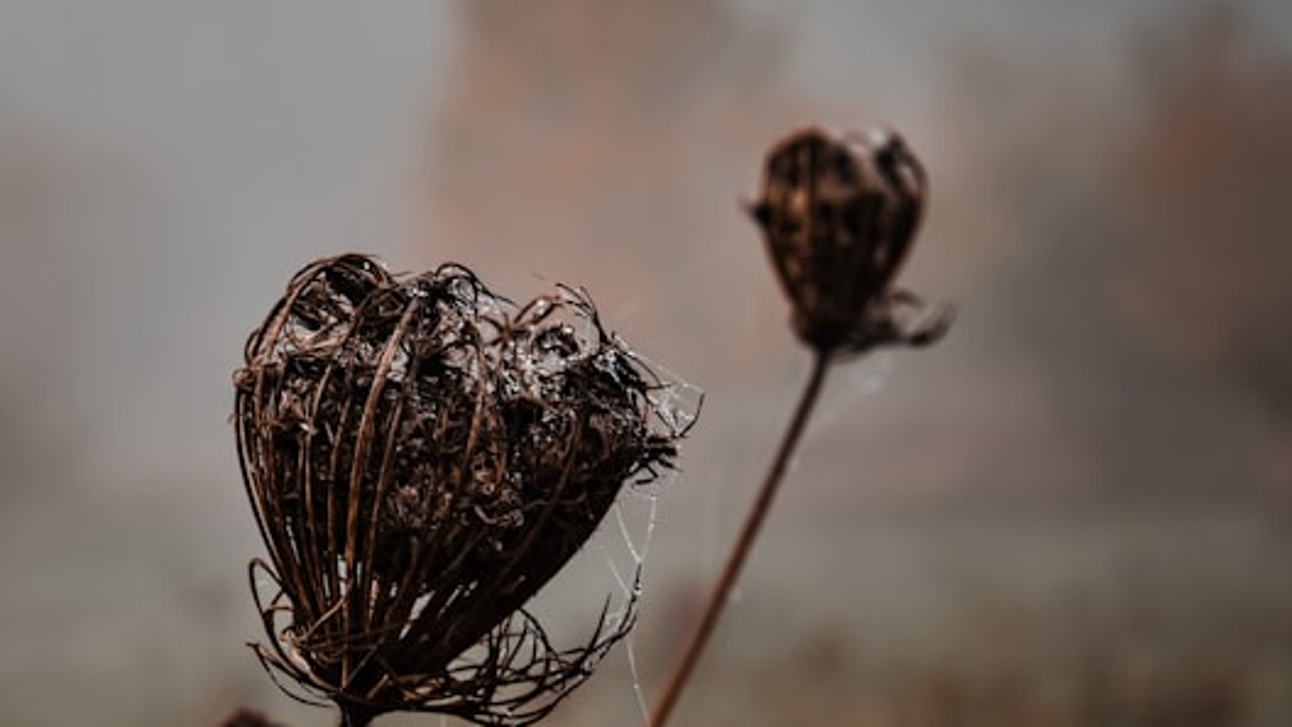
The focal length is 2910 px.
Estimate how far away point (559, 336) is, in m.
0.307
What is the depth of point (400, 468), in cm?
30.1
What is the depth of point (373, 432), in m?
0.301
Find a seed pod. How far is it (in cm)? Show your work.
Position in the image: (431, 485)
Edge pixels: (422, 711), (451, 265)
Apparent size = √((451 − 422)² + (711 − 265)²) = 447 px
True size ≈ 4.6 cm
Depth = focal length × true size ÷ apparent size = 2910 × 4.6 ÷ 447 = 29.9 cm
